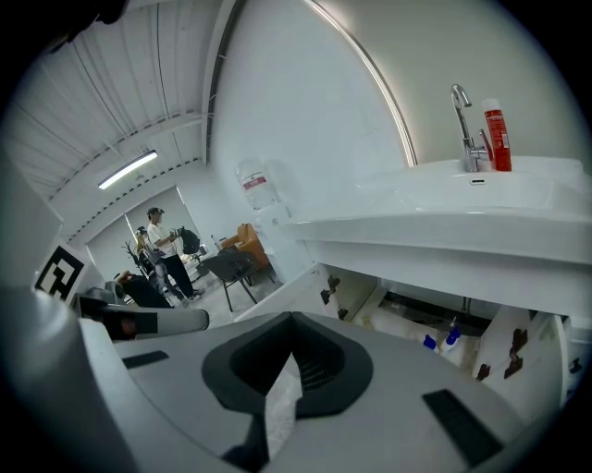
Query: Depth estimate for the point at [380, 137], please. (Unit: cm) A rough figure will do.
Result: about 47 cm
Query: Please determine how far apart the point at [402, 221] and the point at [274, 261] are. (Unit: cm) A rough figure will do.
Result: about 130 cm
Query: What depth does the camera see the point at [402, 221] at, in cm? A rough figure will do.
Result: about 16 cm
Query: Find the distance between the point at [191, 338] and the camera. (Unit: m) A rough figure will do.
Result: about 0.05 m
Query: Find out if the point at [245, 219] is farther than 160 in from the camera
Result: no
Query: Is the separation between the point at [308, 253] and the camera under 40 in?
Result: yes
